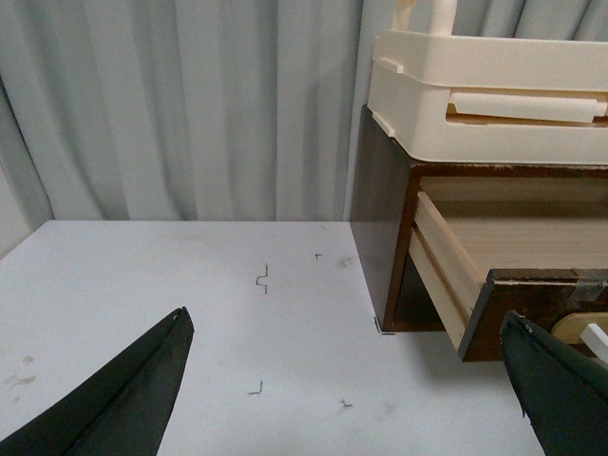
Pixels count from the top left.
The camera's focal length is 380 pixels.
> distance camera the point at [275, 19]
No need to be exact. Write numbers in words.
five hundred twenty-seven millimetres
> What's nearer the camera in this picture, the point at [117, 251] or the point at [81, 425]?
the point at [81, 425]
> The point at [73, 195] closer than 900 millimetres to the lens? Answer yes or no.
yes
